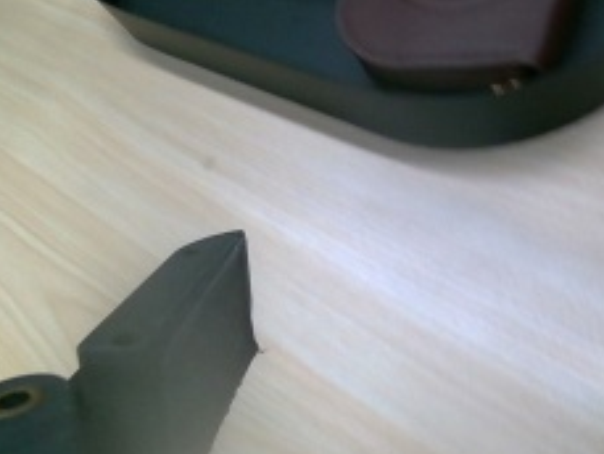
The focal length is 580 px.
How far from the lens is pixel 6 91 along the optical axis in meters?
0.33

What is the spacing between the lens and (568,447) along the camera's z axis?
0.14 m

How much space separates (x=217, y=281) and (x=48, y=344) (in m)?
0.18

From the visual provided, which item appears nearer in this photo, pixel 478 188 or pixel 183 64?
pixel 478 188

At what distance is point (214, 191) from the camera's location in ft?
0.77

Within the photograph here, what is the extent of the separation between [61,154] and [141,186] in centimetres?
5.5

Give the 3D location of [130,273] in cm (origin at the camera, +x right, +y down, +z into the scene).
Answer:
(-6.4, 1.8, 23.5)

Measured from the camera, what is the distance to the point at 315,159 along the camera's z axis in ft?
0.72

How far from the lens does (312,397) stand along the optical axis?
0.591ft

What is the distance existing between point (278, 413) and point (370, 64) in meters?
0.12

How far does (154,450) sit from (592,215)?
0.467ft

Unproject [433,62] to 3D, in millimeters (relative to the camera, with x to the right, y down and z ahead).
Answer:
(44, -55, 185)

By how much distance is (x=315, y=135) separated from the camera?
0.22 m

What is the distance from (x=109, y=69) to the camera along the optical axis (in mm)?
298

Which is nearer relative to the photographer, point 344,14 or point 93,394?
point 93,394

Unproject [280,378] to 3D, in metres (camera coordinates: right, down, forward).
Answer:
(-0.006, 0.049, 0.188)

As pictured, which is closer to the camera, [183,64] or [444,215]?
[444,215]

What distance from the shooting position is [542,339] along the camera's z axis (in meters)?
0.15

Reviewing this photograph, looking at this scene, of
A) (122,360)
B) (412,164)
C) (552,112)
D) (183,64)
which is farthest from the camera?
(183,64)

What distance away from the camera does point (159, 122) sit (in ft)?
0.87

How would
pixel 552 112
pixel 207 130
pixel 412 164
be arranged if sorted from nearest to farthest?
1. pixel 552 112
2. pixel 412 164
3. pixel 207 130

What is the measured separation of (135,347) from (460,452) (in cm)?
11.6

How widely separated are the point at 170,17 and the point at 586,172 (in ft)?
0.72
